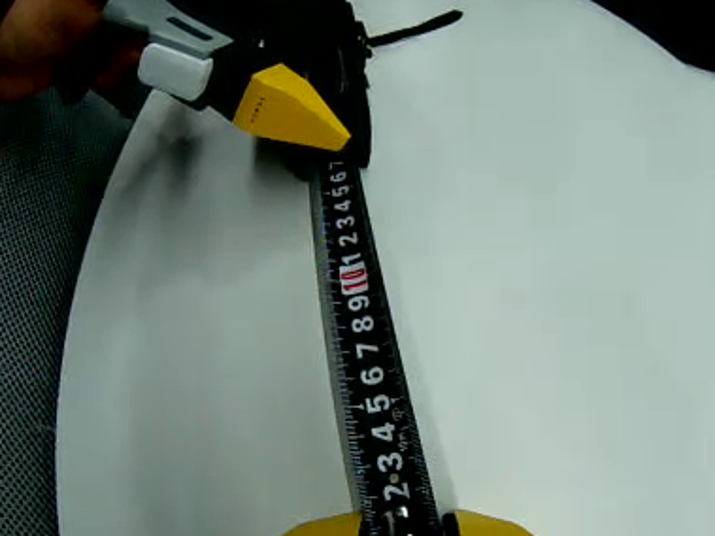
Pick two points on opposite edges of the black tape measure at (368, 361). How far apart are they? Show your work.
Physical size ≈ 2.3 cm
Opposite edges: (331, 370), (399, 354)
Size in pixels = √((399 - 331)² + (370 - 354)²) = 70 px
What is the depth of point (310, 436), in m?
0.138
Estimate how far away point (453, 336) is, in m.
0.152
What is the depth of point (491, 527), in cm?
9.2
